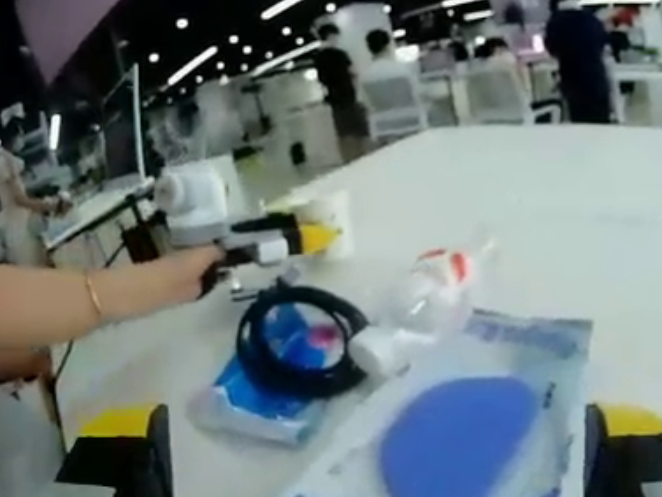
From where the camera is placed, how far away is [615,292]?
0.809 ft

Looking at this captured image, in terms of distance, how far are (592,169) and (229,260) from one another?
1.882 feet

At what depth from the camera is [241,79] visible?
4958mm

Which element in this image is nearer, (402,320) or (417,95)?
(402,320)

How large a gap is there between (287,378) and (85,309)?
0.686 feet

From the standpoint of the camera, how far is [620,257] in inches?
11.21

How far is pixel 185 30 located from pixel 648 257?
5642 mm

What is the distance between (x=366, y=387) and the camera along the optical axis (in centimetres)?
25.6

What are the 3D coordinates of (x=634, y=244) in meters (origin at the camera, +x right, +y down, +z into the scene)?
(0.311, -0.003, 0.291)

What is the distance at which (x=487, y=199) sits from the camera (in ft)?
1.647

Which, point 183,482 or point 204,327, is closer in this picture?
point 183,482

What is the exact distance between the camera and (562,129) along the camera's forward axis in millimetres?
795

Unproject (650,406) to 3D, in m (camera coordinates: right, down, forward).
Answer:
(0.189, 0.098, 0.147)

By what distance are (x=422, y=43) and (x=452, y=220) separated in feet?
10.868

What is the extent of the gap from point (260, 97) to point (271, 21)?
3.876ft

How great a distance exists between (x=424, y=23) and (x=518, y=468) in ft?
11.939

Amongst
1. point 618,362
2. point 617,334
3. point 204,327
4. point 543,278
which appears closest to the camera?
point 618,362

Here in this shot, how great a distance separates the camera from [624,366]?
0.600 feet

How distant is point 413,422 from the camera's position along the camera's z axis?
0.203m

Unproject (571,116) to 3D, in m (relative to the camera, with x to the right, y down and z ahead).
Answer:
(1.661, -0.938, 2.098)

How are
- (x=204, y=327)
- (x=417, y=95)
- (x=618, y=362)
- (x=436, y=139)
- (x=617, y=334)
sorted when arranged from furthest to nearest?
(x=417, y=95) → (x=436, y=139) → (x=204, y=327) → (x=617, y=334) → (x=618, y=362)

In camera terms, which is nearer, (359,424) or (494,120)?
(359,424)

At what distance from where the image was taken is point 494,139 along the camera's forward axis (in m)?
0.843
